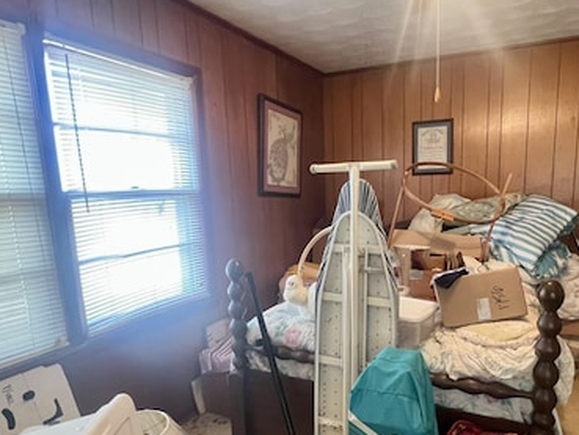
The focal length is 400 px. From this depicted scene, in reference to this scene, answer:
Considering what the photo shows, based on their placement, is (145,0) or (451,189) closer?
(145,0)

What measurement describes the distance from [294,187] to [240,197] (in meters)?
0.64

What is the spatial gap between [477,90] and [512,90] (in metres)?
0.25

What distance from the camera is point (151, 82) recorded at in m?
2.33

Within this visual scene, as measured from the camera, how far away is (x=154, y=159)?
2327 mm

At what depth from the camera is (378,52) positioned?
3149 millimetres

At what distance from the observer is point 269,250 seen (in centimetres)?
309

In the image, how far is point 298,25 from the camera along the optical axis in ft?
8.96

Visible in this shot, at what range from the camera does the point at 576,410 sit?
6.69 ft

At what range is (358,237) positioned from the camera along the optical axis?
1559mm

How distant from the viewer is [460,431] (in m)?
1.22

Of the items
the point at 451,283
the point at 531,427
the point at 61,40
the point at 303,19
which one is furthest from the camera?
the point at 303,19

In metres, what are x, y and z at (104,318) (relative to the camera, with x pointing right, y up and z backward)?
(-0.86, -0.49, -2.06)

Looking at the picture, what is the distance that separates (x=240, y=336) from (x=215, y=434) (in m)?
0.75

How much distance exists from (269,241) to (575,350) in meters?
2.21

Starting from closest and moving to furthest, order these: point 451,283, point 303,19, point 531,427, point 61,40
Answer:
point 531,427, point 451,283, point 61,40, point 303,19

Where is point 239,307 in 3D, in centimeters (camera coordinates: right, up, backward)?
(-21, -42, -189)

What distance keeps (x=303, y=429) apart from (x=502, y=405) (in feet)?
2.94

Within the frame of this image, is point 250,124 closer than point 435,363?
No

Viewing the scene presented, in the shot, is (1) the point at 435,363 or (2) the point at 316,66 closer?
(1) the point at 435,363

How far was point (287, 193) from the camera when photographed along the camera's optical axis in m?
3.28

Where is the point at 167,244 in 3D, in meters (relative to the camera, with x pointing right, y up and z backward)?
(-0.65, -0.17, -2.38)

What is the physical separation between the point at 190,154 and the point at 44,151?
0.79 meters
